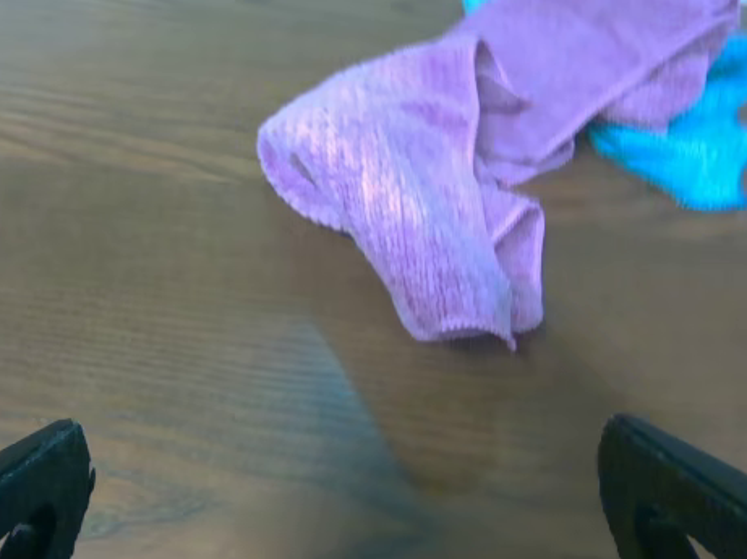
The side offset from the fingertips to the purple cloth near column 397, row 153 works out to 0.03 m to the right.
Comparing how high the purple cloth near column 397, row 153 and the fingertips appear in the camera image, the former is higher.
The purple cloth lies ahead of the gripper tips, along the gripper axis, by 0.18 m.
